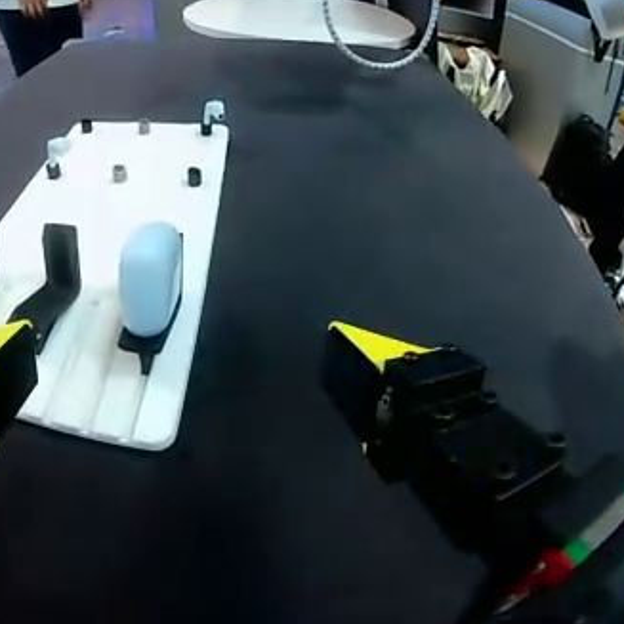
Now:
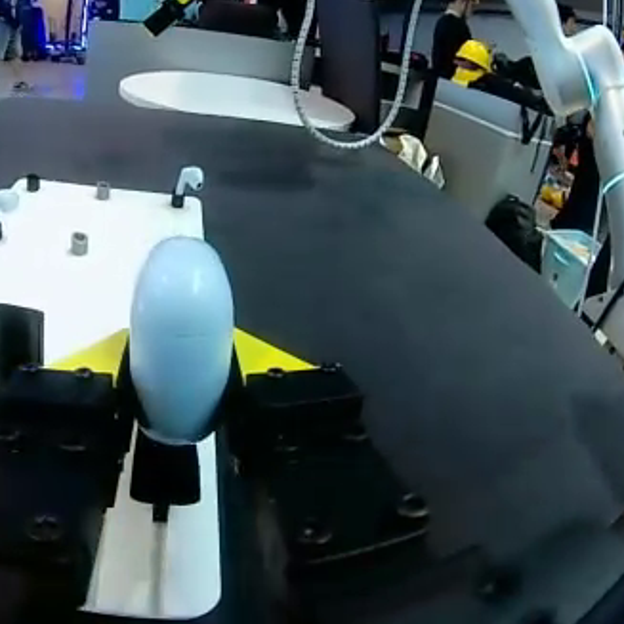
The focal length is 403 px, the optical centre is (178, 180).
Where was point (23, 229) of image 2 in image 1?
[76, 166]
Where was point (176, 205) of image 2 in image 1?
[205, 133]
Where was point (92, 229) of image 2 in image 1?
[130, 161]
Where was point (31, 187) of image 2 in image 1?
[85, 130]
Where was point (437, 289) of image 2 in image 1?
[438, 211]
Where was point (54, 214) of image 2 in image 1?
[102, 151]
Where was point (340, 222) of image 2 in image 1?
[360, 143]
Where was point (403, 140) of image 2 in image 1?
[470, 52]
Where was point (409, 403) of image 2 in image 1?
[368, 313]
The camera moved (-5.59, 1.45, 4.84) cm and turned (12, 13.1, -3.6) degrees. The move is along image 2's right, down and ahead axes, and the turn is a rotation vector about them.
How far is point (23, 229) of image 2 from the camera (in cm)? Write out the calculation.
Same point in image 1: (76, 166)
Lens distortion: too large to triangulate
Estimated depth ≈ 25.7 cm
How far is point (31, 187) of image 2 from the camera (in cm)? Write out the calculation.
Same point in image 1: (85, 130)
Lens distortion: too large to triangulate
Estimated depth ≈ 31.1 cm
